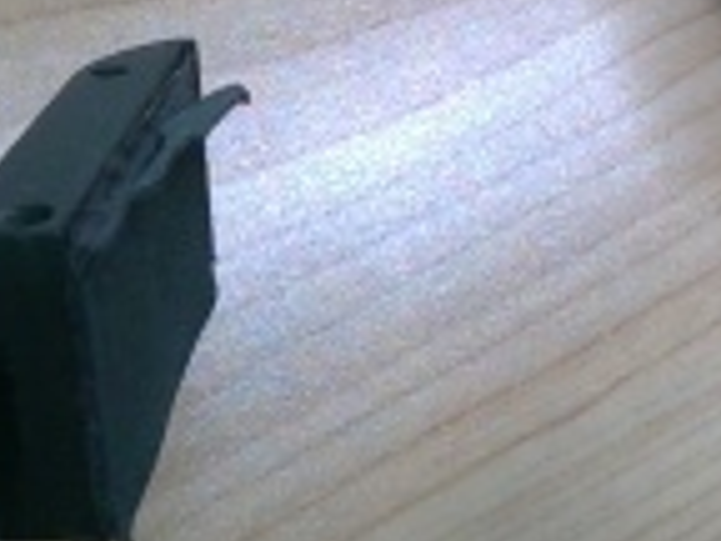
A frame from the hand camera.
How do the surface at (247, 318) and the surface at (42, 488) compare, which is closer to the camera?
A) the surface at (42, 488)
B) the surface at (247, 318)
Answer:
A) the surface at (42, 488)
What distance is there between the surface at (683, 97) and the surface at (7, 87)?
A) 9.5 cm
B) 4.3 cm
Answer:
A) 9.5 cm
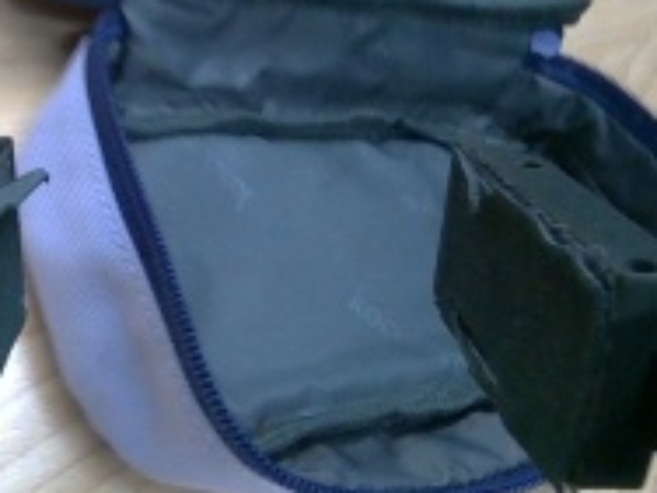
How do the surface at (606, 246) and the surface at (43, 71) compare, which is closer to the camera?
A) the surface at (606, 246)
B) the surface at (43, 71)
Answer:
A) the surface at (606, 246)
What distance is there between the surface at (539, 323) and the surface at (256, 260)?
A) 6.3 cm
B) 12.2 cm
C) 23.8 cm
Answer:
B) 12.2 cm
